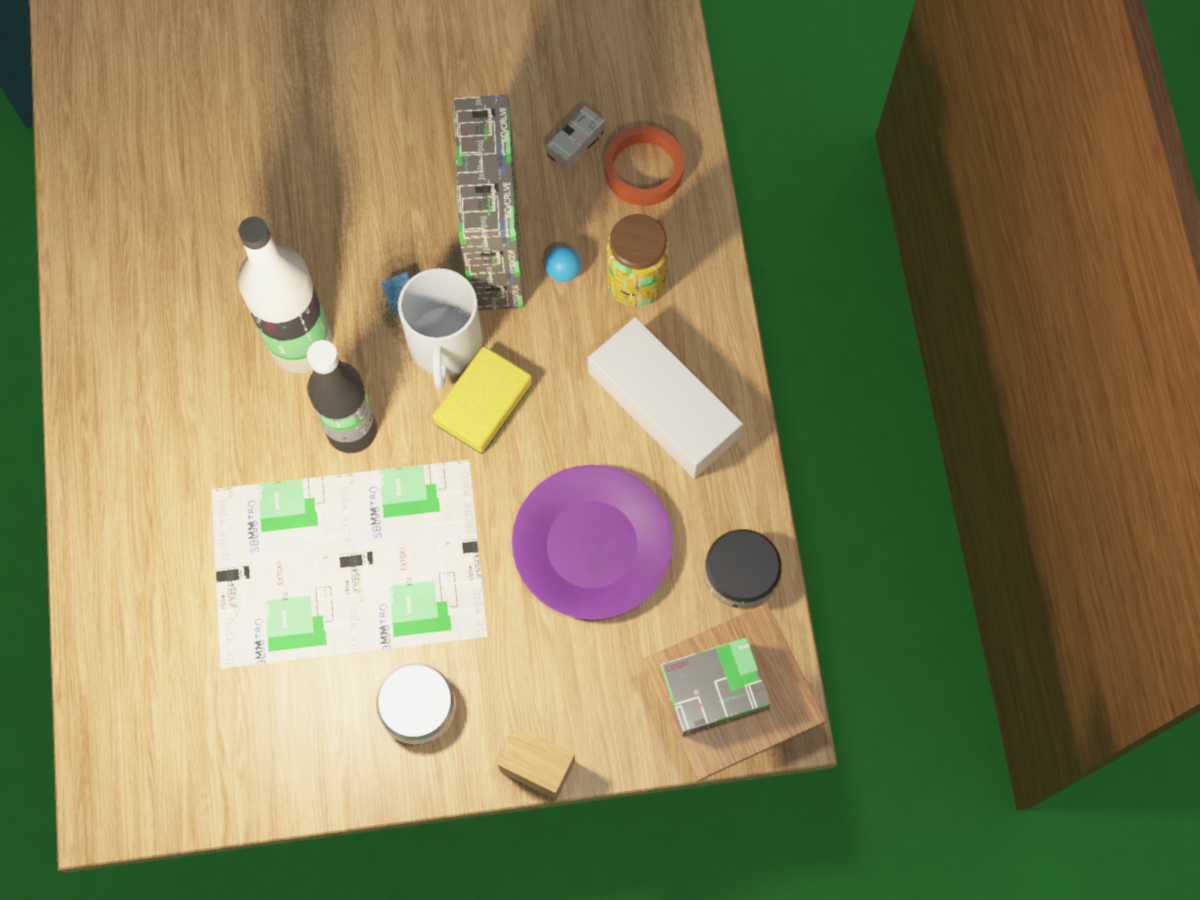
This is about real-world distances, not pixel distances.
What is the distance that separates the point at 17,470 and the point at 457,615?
107.3 centimetres

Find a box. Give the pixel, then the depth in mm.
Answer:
[714, 686], 1785 mm

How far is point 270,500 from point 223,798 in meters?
0.339

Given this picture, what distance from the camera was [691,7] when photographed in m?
2.218

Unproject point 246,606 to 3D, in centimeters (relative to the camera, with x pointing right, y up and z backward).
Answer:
(-39.7, -17.6, -196.3)

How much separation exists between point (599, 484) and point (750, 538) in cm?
18.4

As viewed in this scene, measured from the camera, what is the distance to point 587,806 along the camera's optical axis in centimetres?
254.8

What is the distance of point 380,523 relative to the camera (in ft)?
6.543

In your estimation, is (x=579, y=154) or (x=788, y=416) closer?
(x=579, y=154)

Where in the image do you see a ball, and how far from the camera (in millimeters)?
(563, 264), 2056 millimeters

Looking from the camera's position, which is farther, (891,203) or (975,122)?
(891,203)

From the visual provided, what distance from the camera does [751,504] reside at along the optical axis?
2002mm

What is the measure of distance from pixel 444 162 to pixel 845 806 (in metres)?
1.106

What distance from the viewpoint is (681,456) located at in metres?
1.987

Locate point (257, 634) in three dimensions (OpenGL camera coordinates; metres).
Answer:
(-0.382, -0.206, -1.952)

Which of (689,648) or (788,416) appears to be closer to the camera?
(689,648)

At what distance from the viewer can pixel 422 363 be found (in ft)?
6.688

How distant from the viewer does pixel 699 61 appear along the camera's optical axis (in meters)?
2.193

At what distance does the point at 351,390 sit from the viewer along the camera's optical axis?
6.174ft
